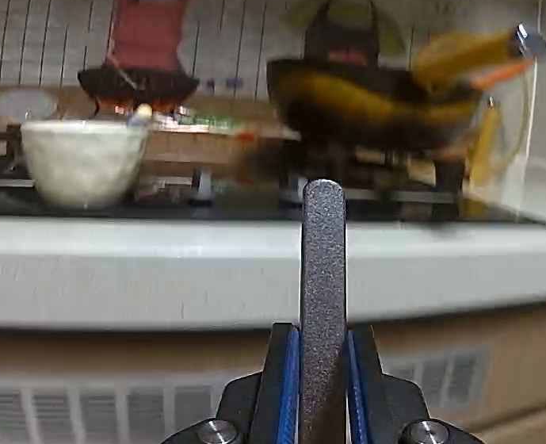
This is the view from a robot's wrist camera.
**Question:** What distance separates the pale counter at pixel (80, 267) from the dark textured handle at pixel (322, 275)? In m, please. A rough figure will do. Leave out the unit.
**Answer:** 0.22

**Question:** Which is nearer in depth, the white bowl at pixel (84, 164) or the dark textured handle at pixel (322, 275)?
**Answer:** dark textured handle

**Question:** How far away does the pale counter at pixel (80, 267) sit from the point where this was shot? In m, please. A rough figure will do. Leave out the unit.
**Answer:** 0.29

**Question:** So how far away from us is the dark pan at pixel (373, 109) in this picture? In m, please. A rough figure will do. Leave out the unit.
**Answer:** 0.54

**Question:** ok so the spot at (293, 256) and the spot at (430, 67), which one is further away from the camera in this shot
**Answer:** spot at (430, 67)

